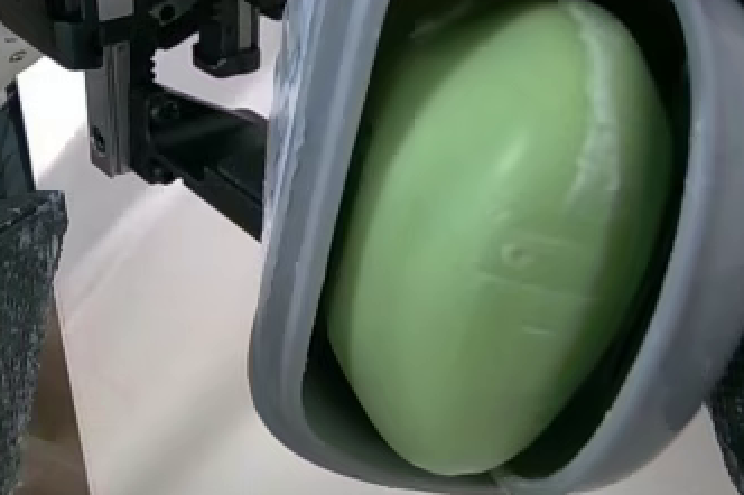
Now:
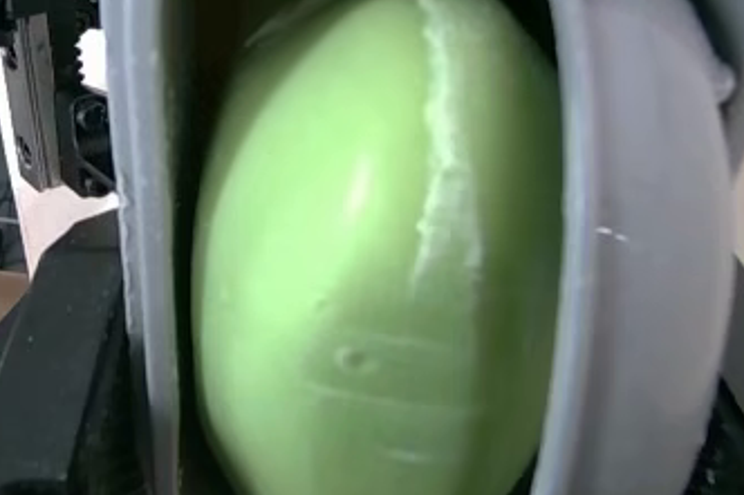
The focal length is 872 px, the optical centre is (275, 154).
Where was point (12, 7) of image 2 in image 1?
[104, 34]
